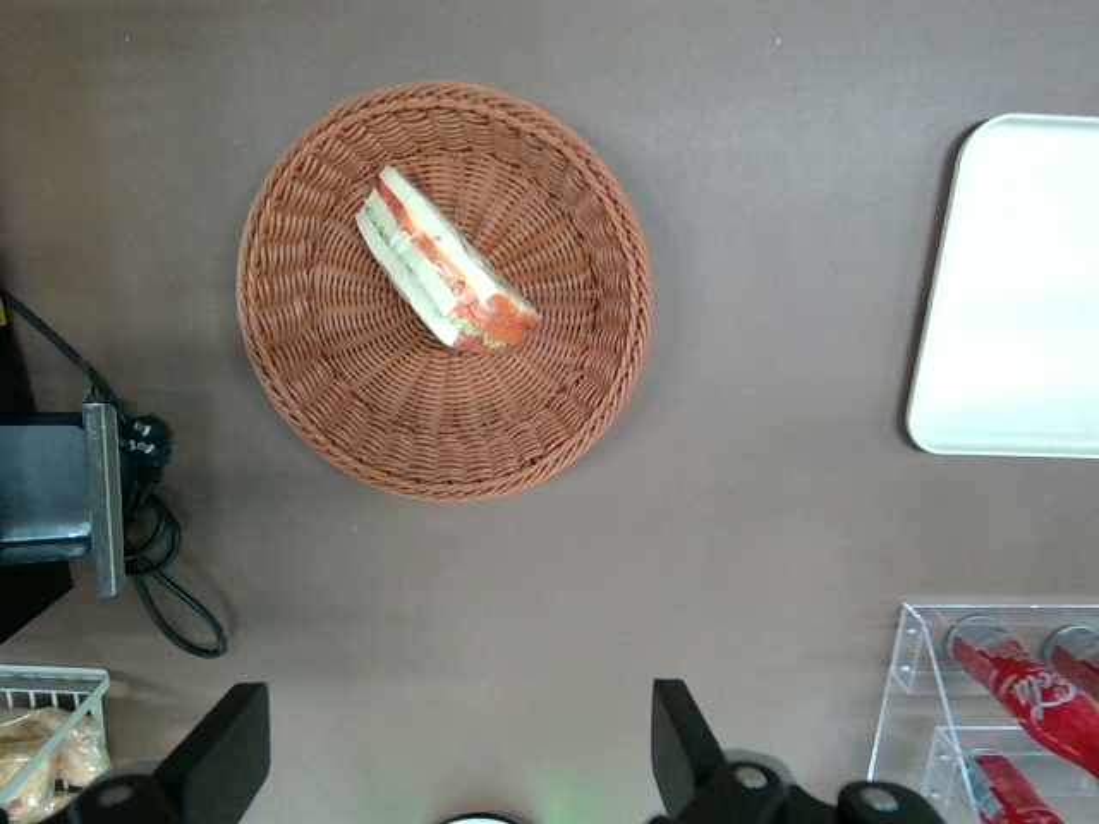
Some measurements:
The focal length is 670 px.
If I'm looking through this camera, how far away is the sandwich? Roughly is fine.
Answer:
Approx. 17 in
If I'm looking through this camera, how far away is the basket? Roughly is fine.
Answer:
Approx. 21 in
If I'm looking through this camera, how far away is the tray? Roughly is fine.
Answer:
Approx. 21 in
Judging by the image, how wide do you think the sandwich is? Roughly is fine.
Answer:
Approx. 2 in
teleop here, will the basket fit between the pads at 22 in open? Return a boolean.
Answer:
True
